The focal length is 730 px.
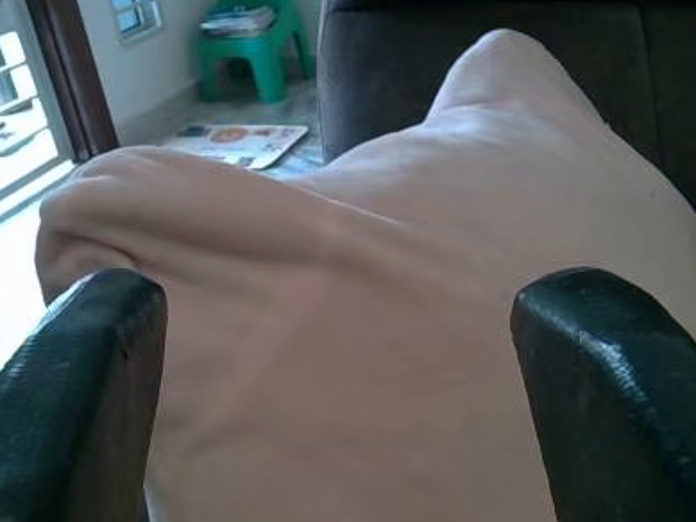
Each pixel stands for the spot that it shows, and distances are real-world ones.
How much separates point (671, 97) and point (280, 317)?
419mm

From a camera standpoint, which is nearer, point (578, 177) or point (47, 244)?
point (47, 244)

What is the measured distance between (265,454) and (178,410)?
0.109 feet

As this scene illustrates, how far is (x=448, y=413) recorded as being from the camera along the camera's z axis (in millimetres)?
255

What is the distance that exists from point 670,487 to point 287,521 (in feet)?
0.62

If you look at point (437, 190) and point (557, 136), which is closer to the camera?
point (437, 190)

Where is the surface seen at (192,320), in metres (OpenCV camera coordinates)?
(-0.054, 0.021, 0.250)

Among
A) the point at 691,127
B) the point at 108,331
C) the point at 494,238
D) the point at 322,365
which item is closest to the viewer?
the point at 108,331

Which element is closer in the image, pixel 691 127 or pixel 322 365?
pixel 322 365

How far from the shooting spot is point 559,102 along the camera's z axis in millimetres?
458

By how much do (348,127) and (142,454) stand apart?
578mm

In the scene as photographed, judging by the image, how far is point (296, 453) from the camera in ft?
0.79

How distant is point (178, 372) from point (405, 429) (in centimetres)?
7.9

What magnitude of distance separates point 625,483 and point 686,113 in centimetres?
53.8

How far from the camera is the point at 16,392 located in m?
0.07

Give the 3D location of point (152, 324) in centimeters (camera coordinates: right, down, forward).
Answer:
(-2.6, 0.9, 9.7)

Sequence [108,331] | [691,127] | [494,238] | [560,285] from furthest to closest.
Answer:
[691,127] → [494,238] → [560,285] → [108,331]

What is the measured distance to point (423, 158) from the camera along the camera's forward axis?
0.34 m

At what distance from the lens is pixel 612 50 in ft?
1.85

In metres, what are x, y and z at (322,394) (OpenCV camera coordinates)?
(-0.009, 0.045, 0.246)

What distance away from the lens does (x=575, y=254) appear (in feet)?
1.07

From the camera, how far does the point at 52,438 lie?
0.06 metres

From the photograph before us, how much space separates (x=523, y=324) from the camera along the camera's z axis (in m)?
0.10
